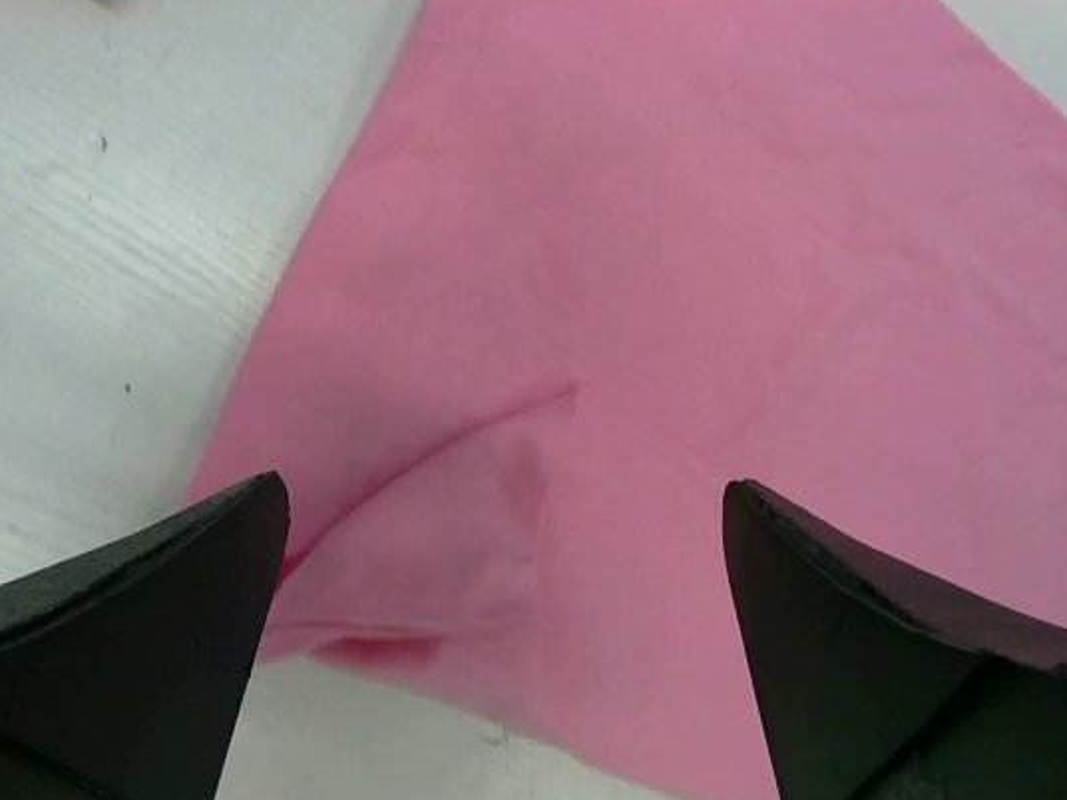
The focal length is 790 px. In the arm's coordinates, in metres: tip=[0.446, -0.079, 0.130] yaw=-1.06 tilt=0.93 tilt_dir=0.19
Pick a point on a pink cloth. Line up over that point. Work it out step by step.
Pink cloth: at (693, 211)
Where the gripper would land: (388, 444)
Gap right in the picture ≈ 0.112 m
Gap up in the picture ≈ 0.084 m
Picture right, in the arm's axes = (cos(yaw), sin(yaw)) = (cos(-1.06), sin(-1.06)) = (0.489, -0.872)
Picture up, in the arm's axes = (-sin(yaw), cos(yaw)) = (0.872, 0.489)
Move = gap right × picture right + gap up × picture up = 0.112 × (0.489, -0.872) + 0.084 × (0.872, 0.489) = (0.128, -0.057) m
Target = tip + move = (0.446, -0.079) + (0.128, -0.057) = (0.574, -0.136) m
Length of the move = √(0.128² + (-0.057)²) = 0.140 m
Lined up to begin with (within 0.02 m)? 0.140 ≥ 0.02, so no
